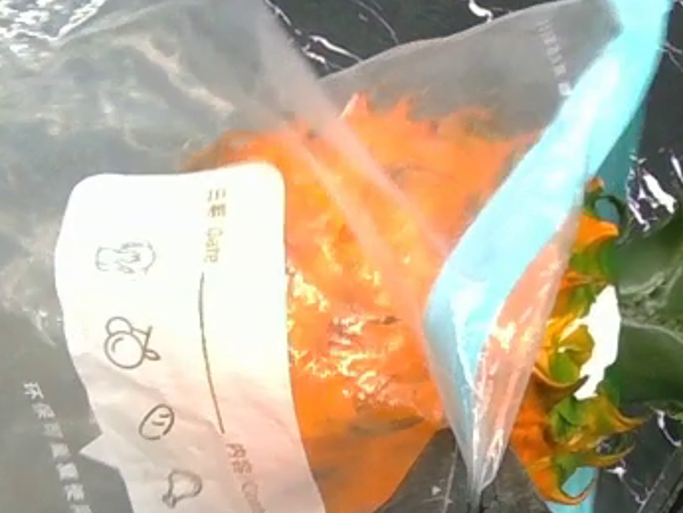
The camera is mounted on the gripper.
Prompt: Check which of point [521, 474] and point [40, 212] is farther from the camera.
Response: point [40, 212]

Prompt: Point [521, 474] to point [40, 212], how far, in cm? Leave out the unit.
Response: 25.5

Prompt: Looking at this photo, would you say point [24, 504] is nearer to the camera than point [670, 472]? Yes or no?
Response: yes

